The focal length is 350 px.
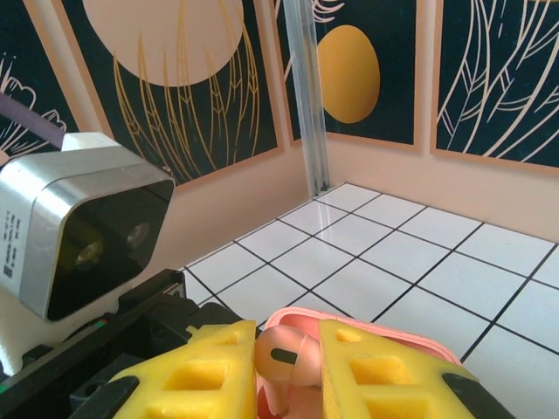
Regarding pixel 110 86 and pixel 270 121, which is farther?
pixel 270 121

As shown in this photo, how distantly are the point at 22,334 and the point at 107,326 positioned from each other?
2.6 centimetres

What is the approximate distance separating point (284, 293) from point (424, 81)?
0.399 m

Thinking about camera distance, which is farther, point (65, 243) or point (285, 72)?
point (285, 72)

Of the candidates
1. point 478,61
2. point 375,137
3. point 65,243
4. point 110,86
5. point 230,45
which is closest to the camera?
point 65,243

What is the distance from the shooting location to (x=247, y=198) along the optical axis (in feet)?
2.383

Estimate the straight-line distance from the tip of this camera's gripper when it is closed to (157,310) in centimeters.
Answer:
6.6

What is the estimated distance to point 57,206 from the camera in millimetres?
78

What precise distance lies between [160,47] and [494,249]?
1.961 feet

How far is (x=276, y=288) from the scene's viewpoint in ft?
1.647

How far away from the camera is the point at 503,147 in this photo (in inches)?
19.49

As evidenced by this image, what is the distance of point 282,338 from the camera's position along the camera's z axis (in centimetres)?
9.1

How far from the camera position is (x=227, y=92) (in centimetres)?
63.8

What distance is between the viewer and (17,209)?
8.0cm

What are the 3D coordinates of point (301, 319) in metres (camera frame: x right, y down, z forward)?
(0.008, 0.035, 0.115)

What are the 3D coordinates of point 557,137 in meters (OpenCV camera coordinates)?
(0.359, -0.098, 0.440)

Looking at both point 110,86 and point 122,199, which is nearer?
point 122,199

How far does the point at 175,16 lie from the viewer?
54.8 cm

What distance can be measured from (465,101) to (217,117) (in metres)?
0.414

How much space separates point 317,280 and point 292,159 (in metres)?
0.351

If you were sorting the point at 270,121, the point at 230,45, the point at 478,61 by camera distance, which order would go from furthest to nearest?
the point at 270,121 > the point at 230,45 > the point at 478,61

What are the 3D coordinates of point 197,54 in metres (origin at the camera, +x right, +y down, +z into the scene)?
(-0.139, -0.271, 0.586)

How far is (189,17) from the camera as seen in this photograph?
562mm

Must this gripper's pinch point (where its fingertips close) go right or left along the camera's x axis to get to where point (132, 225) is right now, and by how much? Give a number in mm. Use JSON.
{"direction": "left", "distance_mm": 46}

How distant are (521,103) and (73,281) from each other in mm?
550

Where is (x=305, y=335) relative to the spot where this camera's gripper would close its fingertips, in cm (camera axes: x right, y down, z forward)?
(0.5, -0.1, 0.0)

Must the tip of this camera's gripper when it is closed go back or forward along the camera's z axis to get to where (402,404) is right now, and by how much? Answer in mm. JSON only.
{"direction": "back", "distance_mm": 36}
